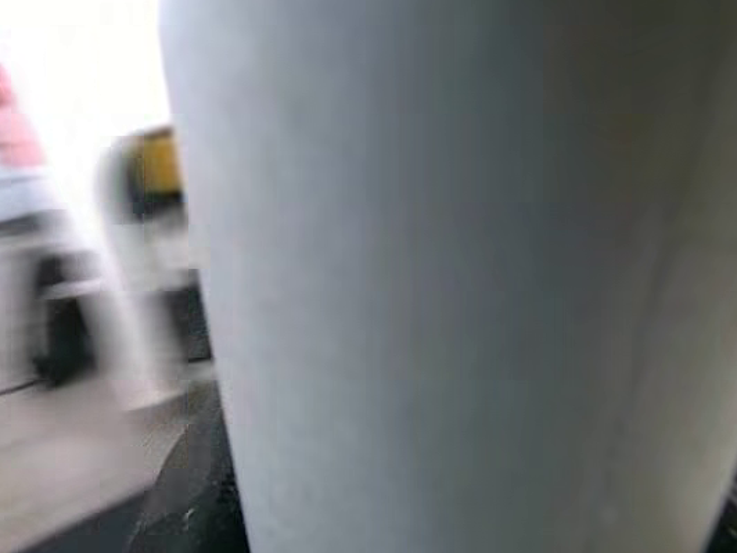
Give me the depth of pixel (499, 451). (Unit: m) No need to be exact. Approximately 0.05 metres.
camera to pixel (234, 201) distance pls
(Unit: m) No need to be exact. Approximately 0.05 metres.
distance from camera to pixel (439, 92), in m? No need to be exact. Approximately 0.04 metres.
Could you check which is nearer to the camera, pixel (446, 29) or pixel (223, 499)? Pixel (446, 29).
